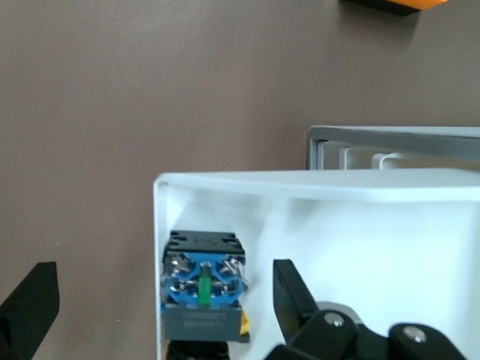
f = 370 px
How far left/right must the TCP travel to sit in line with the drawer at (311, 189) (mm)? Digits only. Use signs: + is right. 60
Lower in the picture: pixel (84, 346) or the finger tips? pixel (84, 346)
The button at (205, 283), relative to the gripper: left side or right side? right
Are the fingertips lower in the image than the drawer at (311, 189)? yes
